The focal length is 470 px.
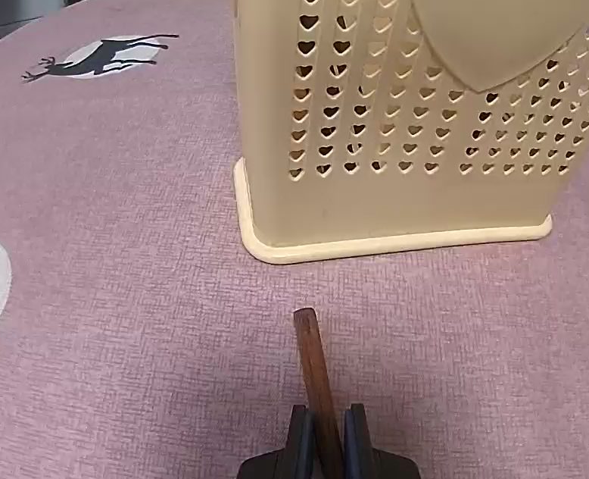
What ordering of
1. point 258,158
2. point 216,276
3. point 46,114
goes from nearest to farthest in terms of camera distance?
point 258,158 < point 216,276 < point 46,114

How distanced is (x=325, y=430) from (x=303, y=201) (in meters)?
0.071

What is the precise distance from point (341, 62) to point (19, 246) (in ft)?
0.475

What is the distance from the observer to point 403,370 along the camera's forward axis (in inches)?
5.41

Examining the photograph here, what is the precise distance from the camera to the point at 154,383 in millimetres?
132

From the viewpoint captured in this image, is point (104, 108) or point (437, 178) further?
point (104, 108)

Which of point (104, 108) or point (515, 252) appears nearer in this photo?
point (515, 252)

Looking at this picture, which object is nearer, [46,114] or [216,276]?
[216,276]

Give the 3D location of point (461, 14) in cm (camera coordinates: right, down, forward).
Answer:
(4.0, -5.8, 10.2)

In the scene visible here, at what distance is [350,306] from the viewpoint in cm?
15.4

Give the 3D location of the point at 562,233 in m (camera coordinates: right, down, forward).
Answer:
(0.120, -0.006, 0.184)

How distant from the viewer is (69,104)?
24.4 centimetres

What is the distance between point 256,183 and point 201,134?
0.088 m

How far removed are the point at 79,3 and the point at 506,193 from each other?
0.429m

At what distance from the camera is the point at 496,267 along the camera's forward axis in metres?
0.168

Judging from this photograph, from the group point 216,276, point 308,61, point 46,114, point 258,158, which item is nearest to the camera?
point 308,61

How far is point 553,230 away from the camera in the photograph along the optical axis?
0.607 feet

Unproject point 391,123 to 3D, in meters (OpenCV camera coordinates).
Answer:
(0.028, -0.034, 0.131)

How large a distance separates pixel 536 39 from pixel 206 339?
13.4 centimetres

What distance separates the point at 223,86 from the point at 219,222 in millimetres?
111

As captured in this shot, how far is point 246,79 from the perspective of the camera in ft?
0.392

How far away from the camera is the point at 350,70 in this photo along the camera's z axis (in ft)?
0.375

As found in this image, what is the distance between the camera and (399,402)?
13.0cm
